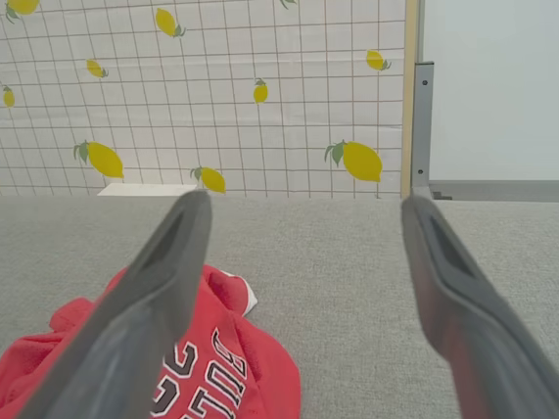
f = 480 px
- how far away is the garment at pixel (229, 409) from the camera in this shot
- approx. 23.1cm
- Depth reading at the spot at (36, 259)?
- approx. 43.6cm
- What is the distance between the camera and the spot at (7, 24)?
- approx. 100.5cm
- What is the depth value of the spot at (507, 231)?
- approx. 42.7cm
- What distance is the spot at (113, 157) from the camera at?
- approx. 111.2cm
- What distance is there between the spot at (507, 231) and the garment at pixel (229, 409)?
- approx. 30.6cm
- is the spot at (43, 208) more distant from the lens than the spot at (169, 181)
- no
